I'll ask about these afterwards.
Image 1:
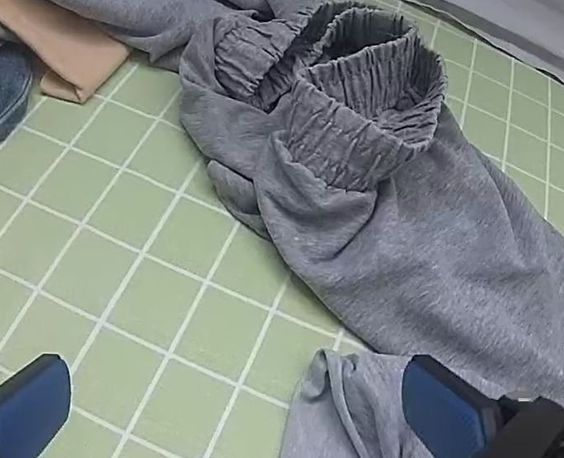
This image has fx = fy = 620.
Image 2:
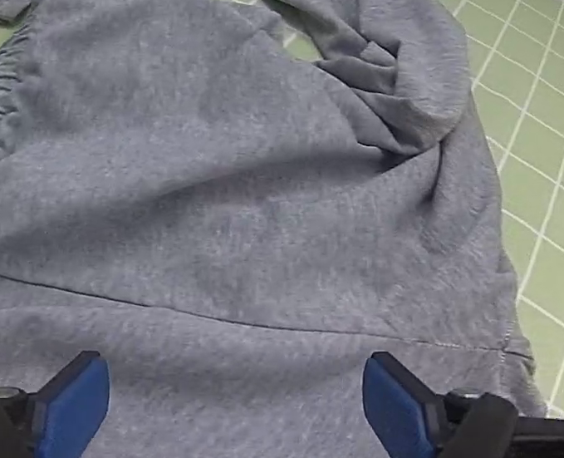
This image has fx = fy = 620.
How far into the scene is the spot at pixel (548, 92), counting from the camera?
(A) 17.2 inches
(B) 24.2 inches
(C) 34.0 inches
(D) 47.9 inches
(A)
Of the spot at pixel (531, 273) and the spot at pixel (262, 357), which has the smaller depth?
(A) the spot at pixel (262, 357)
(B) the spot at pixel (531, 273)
(A)
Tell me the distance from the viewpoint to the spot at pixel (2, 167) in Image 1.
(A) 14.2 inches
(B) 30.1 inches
(A)
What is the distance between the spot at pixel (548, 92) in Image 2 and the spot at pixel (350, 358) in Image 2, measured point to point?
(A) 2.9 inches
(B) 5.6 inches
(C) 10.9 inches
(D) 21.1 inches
(C)
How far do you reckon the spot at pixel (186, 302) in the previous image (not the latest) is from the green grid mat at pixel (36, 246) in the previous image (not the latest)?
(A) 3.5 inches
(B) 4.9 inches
(A)
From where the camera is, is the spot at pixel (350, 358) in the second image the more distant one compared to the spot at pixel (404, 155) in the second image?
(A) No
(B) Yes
(A)
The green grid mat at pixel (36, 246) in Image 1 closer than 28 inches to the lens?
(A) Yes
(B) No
(A)
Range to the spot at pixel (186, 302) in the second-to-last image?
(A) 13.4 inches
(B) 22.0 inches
(A)
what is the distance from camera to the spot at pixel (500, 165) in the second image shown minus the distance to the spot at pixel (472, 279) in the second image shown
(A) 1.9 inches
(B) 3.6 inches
(B)
